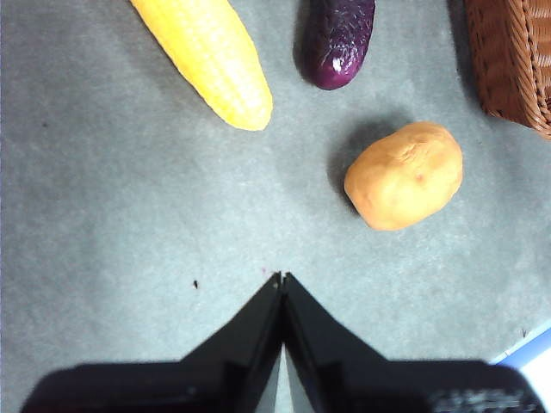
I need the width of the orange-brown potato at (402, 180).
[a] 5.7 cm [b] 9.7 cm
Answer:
a
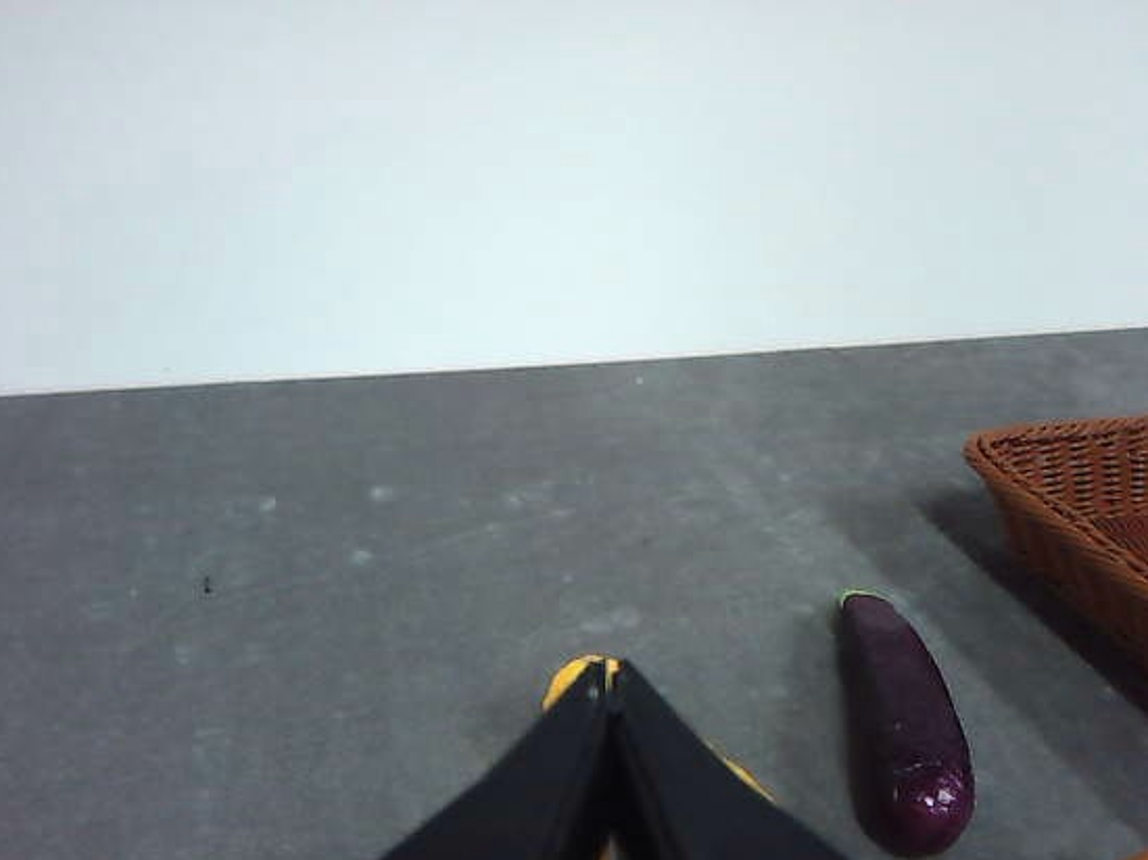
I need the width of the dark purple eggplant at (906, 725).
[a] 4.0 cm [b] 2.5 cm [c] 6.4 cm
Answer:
a
